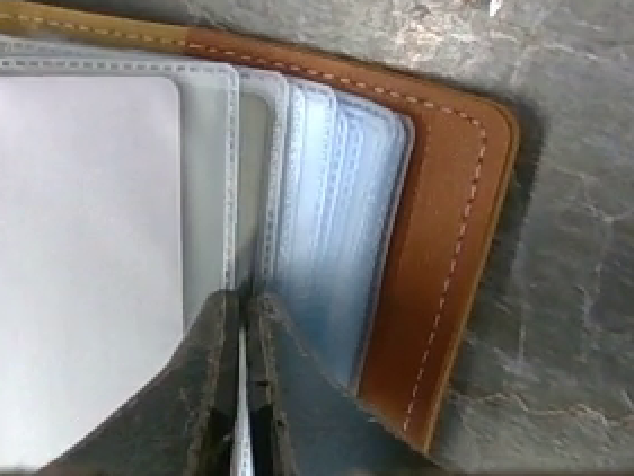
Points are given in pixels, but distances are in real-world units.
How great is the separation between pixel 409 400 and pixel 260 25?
66mm

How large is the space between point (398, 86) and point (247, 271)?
0.039 m

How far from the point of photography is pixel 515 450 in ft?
0.476

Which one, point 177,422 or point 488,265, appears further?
point 488,265

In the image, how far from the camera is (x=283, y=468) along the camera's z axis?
0.261ft

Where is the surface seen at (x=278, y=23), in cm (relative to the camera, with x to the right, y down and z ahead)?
(-0.6, -3.5, 14.3)

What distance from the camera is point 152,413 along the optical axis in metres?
0.093

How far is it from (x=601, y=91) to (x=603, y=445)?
54 millimetres

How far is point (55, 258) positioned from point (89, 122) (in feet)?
0.079

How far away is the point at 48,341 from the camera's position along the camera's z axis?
0.150m

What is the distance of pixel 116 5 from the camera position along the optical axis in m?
0.157

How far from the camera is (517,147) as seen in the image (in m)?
0.130

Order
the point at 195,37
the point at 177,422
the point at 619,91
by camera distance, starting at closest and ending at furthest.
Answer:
1. the point at 177,422
2. the point at 619,91
3. the point at 195,37

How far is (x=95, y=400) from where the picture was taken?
15.4 centimetres

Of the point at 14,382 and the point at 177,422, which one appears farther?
the point at 14,382

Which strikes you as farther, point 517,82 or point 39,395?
point 39,395

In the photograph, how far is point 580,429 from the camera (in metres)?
0.139

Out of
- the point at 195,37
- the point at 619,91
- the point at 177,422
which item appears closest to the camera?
the point at 177,422

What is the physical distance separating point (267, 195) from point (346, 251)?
1.6 cm

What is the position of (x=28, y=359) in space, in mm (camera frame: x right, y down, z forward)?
(-50, 21, 151)

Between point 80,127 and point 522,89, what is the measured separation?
6.7 cm

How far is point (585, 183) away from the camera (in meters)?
0.127

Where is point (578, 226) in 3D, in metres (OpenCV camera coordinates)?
(0.037, -0.002, 0.129)
